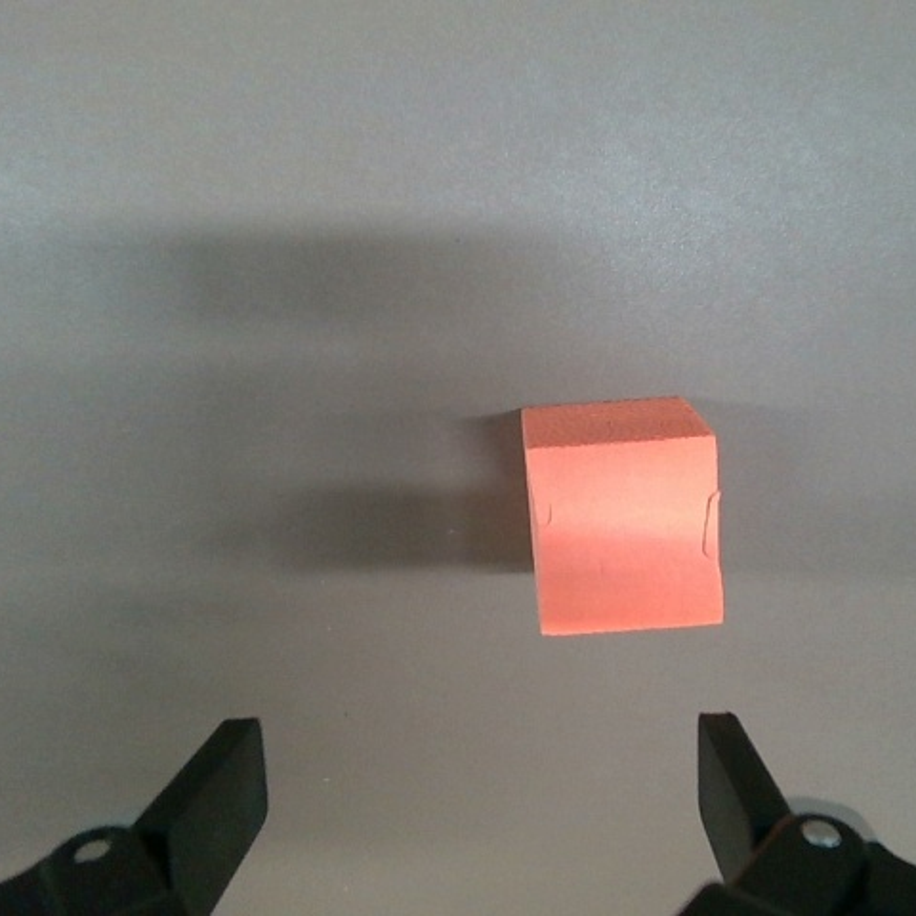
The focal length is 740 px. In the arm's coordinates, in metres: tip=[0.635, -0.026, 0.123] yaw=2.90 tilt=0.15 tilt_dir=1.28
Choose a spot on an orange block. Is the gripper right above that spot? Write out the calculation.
Orange block: pixel (623, 472)
Spot straight below the gripper: (502, 521)
Offset right in the image ≈ 0.039 m
Offset up in the image ≈ 0.039 m
Image right, in the arm's axes = (cos(yaw), sin(yaw)) = (cos(2.90), sin(2.90)) = (-0.971, 0.239)
Image up, in the arm's axes = (-sin(yaw), cos(yaw)) = (-0.239, -0.971)
Move = offset right * image right + offset up * image up = 0.039 * (-0.971, 0.239) + 0.039 * (-0.239, -0.971) = (-0.047, -0.029) m
Target = tip + move = (0.635, -0.026) + (-0.047, -0.029) = (0.588, -0.055) m
Length of the move = sqrt((-0.047)^2 + (-0.029)^2) = 0.055 m
Lined up (within 0.02 m)? 0.055 >= 0.02, so no
